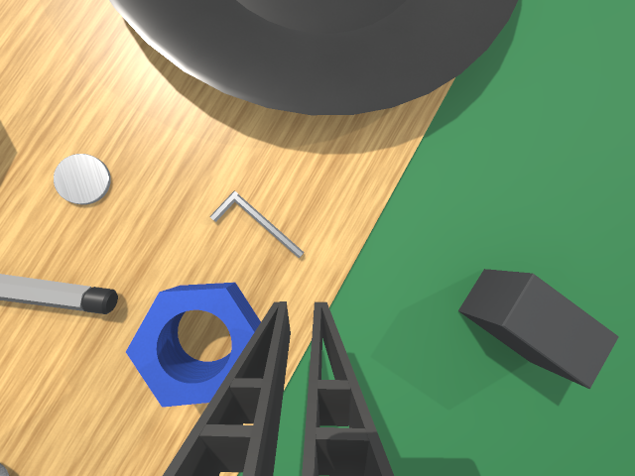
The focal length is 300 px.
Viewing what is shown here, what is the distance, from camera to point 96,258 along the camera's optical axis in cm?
11.9

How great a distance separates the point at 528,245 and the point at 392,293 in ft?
0.23

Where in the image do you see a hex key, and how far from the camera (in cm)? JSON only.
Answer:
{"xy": [258, 218], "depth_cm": 12.4}

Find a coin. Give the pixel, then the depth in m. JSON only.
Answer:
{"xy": [81, 178], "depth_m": 0.118}

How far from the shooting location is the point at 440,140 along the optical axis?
13.9 centimetres

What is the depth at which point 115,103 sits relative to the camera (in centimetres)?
12.3

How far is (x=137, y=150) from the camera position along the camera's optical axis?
123 millimetres

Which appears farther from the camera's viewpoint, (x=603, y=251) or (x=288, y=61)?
(x=603, y=251)

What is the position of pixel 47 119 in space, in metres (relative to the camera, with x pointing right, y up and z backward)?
(-0.108, 0.047, -0.120)

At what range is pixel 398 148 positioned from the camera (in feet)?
0.44

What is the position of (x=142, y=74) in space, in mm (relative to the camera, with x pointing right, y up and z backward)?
(-73, 68, -124)

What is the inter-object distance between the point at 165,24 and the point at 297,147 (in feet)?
0.22

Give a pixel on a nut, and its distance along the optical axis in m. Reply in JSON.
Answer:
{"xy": [167, 352], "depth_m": 0.109}

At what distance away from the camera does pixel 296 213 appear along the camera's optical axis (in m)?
0.13

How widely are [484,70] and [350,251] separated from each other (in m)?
0.11

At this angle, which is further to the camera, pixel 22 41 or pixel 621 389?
pixel 621 389

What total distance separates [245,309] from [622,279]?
0.587ft

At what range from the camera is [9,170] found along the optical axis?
4.62 inches

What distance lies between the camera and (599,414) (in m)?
0.14

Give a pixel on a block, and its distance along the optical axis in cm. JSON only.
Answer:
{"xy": [540, 324], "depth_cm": 11.0}
